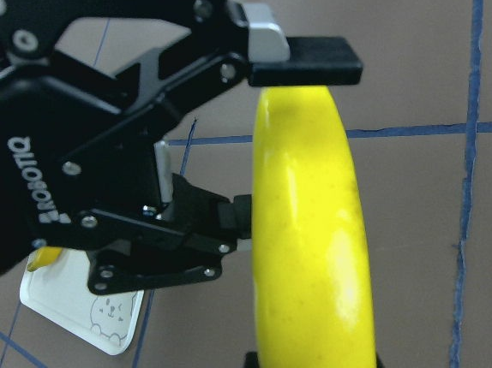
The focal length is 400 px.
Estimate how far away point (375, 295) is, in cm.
37.1
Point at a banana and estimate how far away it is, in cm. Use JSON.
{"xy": [309, 246], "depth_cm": 11.6}
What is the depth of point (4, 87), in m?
0.11
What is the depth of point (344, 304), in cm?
11.1
